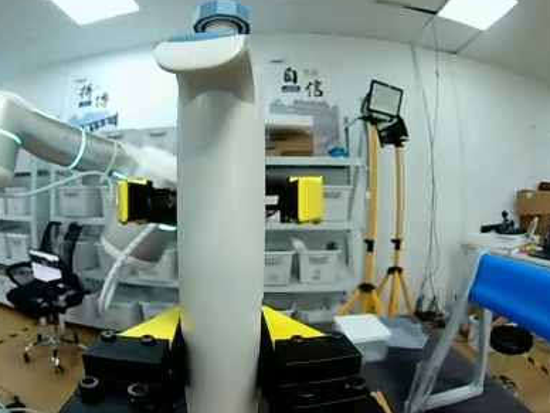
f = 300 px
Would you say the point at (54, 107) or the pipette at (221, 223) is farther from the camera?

the point at (54, 107)

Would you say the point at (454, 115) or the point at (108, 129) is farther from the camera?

the point at (454, 115)

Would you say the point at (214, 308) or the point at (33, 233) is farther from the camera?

the point at (33, 233)

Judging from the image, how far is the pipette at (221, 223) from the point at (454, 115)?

around 3.17 metres

